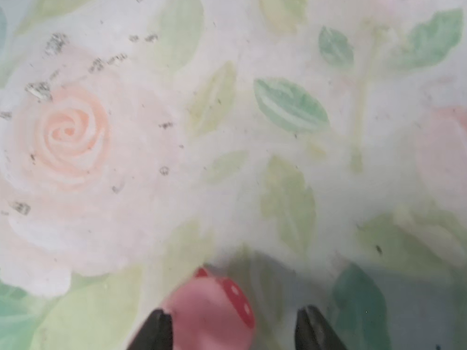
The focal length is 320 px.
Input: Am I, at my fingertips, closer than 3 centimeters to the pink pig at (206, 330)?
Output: yes
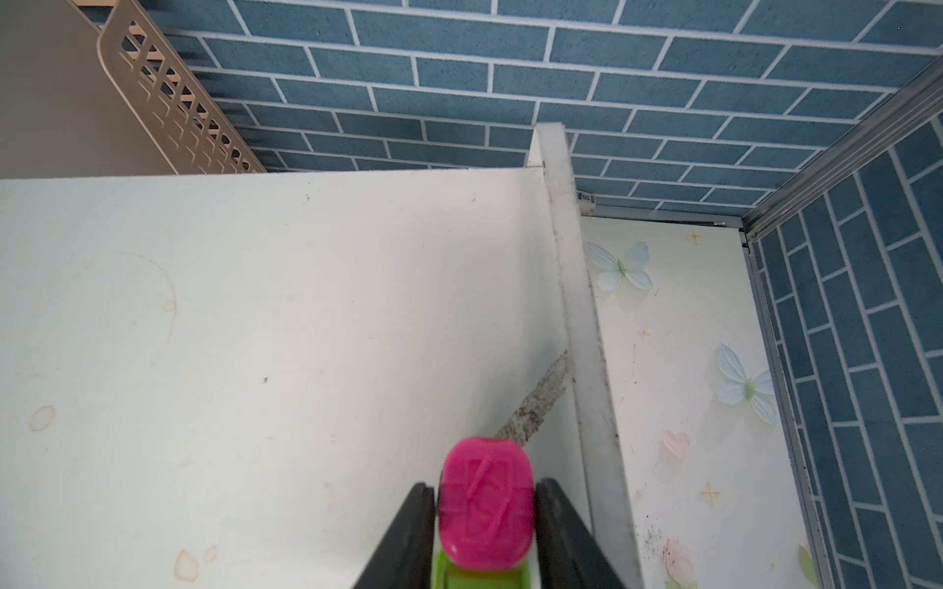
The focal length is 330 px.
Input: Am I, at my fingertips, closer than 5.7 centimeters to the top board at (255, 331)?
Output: no
